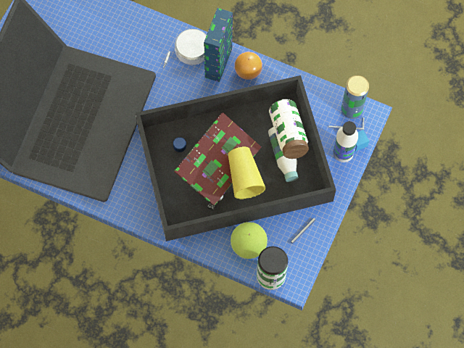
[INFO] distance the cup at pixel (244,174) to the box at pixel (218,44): 0.31 m
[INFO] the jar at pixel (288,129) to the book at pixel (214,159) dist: 0.18 m
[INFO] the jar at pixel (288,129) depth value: 2.67 m
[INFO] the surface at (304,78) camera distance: 2.86 m
